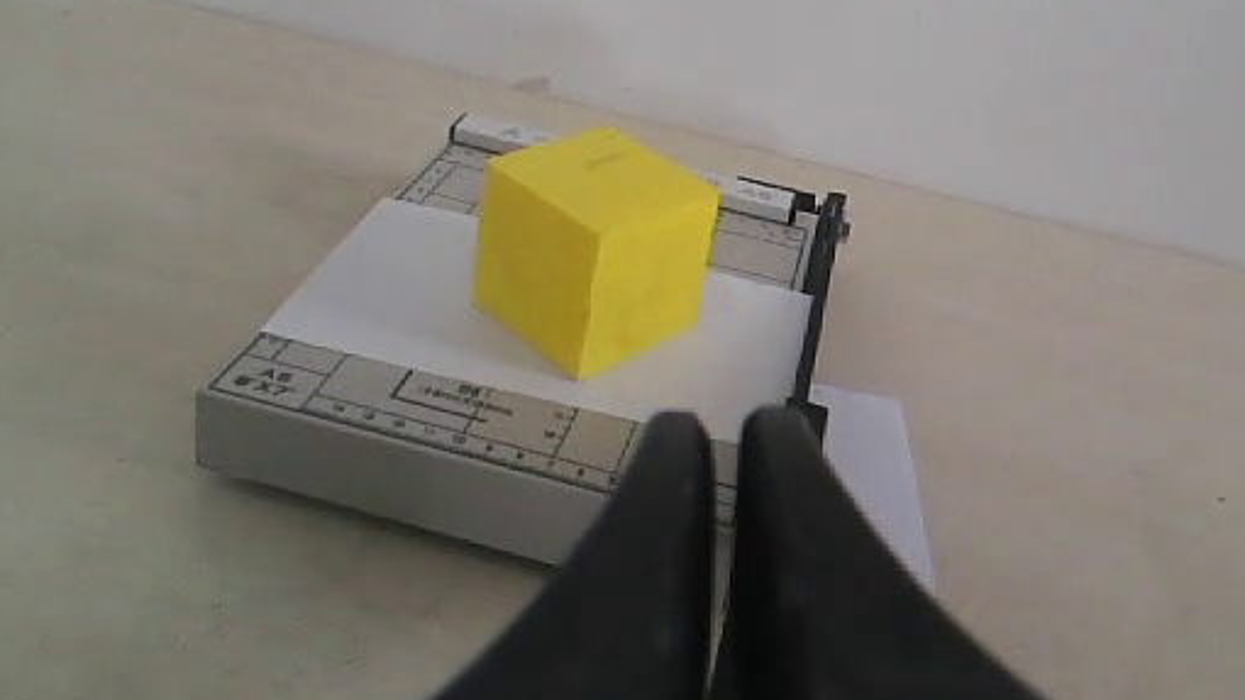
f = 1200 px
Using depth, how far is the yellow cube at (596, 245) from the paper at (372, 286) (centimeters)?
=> Straight line: 10.8 cm.
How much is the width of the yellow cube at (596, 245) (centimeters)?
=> 8.3 cm, roughly.
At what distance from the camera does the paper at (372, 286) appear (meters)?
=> Close to 0.450 m.
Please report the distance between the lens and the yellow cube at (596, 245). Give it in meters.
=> Maybe 0.394 m.
